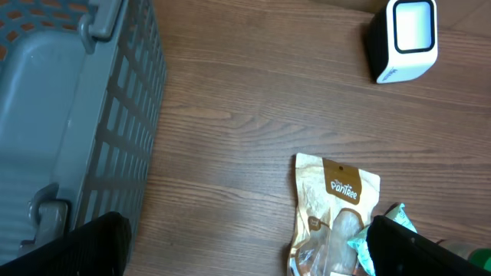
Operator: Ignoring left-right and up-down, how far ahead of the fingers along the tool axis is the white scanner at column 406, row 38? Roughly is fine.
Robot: 361 millimetres.
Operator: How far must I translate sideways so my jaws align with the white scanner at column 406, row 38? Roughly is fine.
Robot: Right by 258 millimetres.
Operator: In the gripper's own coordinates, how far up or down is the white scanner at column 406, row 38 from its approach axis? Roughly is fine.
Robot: Up by 42 millimetres.
